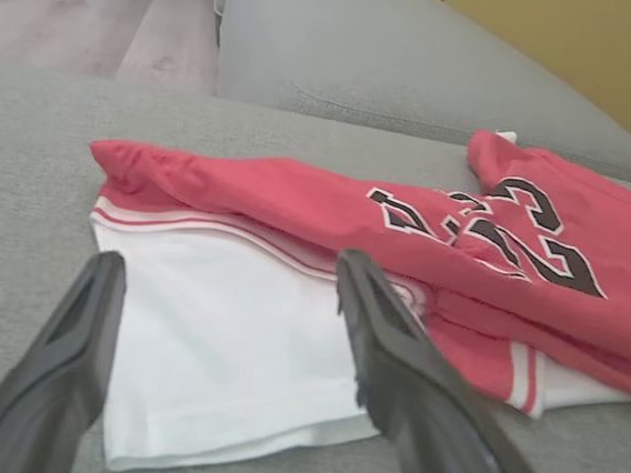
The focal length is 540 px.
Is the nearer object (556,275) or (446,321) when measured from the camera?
(446,321)

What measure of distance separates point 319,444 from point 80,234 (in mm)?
140

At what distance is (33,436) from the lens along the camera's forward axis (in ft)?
0.205

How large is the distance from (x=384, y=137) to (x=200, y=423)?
328mm

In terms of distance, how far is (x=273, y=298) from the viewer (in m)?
0.234

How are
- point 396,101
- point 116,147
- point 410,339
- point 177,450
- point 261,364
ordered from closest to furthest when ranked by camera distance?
point 410,339 < point 177,450 < point 261,364 < point 116,147 < point 396,101

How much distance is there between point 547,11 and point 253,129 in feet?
3.341

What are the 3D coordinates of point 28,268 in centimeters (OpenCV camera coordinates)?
(-12.1, 1.4, 21.5)

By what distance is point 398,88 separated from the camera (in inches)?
27.45

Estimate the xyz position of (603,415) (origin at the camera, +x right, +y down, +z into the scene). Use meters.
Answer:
(0.123, 0.078, 0.254)

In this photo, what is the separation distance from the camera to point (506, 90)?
788mm

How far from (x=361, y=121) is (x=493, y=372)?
46.7 cm

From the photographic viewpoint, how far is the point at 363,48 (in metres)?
0.767

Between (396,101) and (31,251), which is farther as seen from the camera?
(396,101)

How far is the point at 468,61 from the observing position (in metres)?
0.835

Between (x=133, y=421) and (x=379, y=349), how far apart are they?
0.409ft

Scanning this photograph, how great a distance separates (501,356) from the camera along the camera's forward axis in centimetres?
24.8

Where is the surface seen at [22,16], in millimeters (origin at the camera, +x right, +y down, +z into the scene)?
(-895, -682, 1534)

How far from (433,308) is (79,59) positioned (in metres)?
1.416

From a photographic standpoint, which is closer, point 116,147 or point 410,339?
point 410,339

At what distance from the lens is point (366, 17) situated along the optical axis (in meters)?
0.926

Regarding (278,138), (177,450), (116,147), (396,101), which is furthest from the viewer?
(396,101)

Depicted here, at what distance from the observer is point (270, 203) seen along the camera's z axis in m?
0.248
